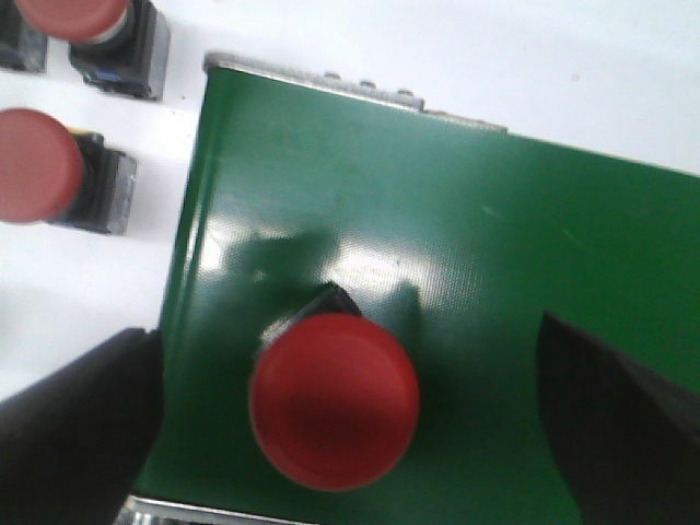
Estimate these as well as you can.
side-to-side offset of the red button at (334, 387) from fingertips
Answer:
0.3 cm left
